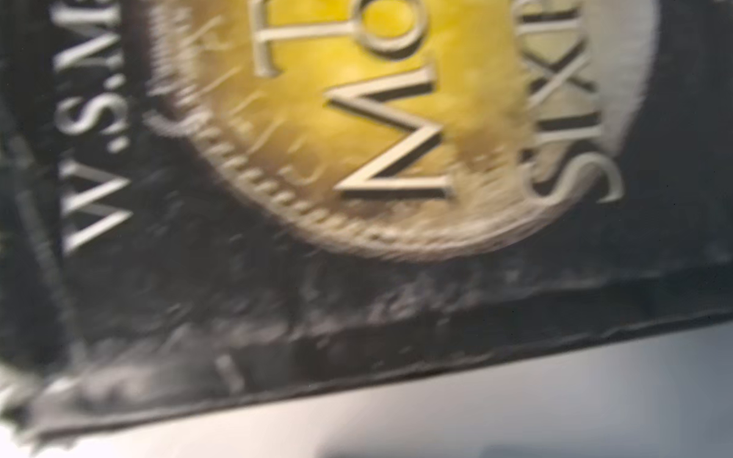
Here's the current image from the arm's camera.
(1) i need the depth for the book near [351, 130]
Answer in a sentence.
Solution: The book near [351, 130] sits about 9.5 centimetres away.
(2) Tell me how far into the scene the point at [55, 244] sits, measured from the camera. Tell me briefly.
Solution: Estimated at 9.2 centimetres.
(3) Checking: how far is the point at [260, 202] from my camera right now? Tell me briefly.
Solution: Roughly 9.2 centimetres.
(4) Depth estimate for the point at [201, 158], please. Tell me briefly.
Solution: Depth: 9.4 centimetres.
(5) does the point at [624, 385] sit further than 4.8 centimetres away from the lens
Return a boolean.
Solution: true
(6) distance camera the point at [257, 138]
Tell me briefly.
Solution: About 9.4 centimetres from the camera.
